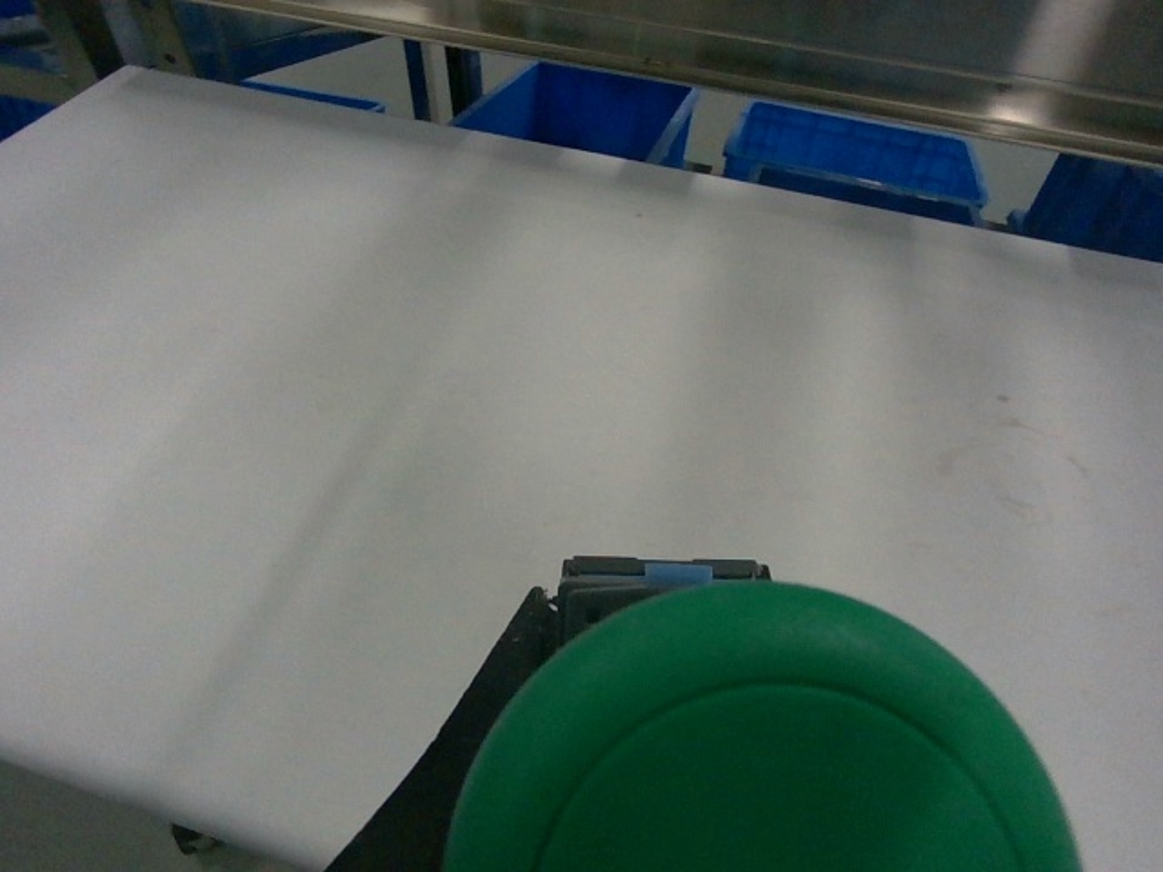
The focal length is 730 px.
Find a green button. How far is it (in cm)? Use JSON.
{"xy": [764, 745], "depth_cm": 6.4}
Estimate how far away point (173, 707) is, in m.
0.285
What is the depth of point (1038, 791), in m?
0.064
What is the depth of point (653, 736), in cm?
6.5
